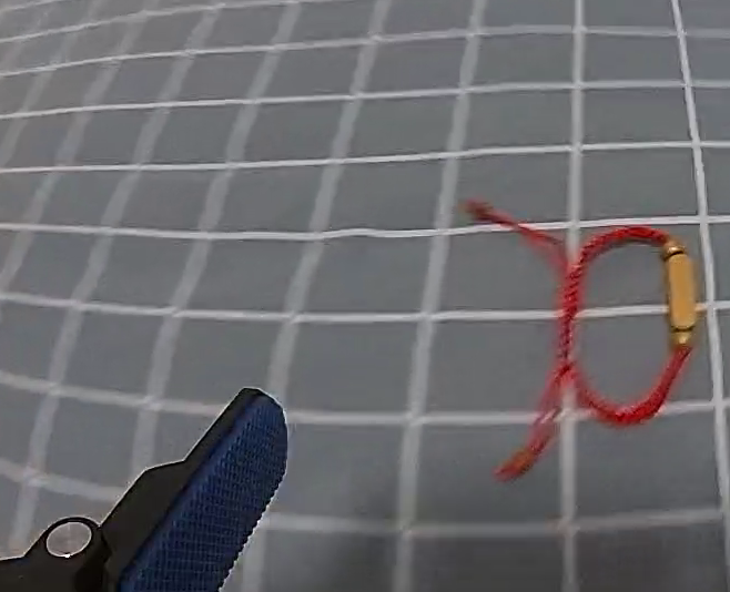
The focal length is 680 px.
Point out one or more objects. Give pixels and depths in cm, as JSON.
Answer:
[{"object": "gold tube bead", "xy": [681, 293], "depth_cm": 21.4}]

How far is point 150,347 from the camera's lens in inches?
10.16

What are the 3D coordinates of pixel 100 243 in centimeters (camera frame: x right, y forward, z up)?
(-12.0, 28.9, 2.0)

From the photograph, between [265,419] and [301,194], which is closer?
[265,419]

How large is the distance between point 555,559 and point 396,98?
0.660 ft

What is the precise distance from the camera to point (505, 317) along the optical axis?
231 mm

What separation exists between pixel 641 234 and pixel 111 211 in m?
0.227

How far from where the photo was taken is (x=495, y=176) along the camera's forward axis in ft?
0.859

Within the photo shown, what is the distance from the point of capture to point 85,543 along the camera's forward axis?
7.8cm

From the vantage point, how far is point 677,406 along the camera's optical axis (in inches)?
7.93

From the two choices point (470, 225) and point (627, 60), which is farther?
point (627, 60)

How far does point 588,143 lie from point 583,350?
92 millimetres

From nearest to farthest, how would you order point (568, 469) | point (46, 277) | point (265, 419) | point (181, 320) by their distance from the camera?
1. point (265, 419)
2. point (568, 469)
3. point (181, 320)
4. point (46, 277)

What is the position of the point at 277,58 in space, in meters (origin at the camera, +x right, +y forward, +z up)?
(-0.047, 0.324, 0.115)

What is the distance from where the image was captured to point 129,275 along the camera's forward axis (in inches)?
10.90

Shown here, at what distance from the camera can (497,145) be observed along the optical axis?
0.268m

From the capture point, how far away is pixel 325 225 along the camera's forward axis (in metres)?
0.268

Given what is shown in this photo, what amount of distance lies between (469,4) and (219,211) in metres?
0.159
